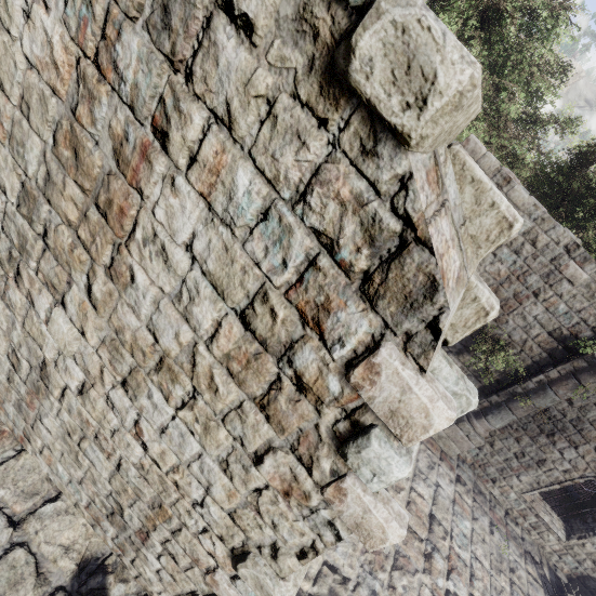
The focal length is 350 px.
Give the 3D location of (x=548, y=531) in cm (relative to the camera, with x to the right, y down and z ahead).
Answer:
(868, 812, 1172)

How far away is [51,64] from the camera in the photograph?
2.54m

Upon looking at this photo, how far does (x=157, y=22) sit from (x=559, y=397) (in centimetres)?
1230

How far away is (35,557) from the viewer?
14.4 ft

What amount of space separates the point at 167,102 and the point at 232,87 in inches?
19.7

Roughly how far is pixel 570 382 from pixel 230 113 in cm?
1163

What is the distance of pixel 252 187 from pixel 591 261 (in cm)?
1055

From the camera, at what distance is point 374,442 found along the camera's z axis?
205cm

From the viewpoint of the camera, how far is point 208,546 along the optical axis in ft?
11.6

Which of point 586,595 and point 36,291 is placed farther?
point 586,595

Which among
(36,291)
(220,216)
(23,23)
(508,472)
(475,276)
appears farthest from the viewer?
(508,472)

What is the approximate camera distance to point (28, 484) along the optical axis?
480 centimetres

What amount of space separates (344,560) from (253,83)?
859 centimetres

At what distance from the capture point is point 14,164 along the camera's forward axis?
307 cm

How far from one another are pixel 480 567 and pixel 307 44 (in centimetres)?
1287

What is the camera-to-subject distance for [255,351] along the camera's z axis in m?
2.41

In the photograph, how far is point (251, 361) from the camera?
8.07 feet

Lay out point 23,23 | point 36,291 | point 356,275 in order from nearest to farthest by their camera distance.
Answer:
point 356,275
point 23,23
point 36,291

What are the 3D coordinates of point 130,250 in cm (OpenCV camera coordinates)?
(-131, -36, 271)

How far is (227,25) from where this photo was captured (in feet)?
6.13

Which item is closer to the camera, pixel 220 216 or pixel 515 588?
pixel 220 216

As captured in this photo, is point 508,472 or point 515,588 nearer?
point 515,588

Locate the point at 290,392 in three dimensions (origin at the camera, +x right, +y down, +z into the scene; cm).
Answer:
(-5, 66, 237)
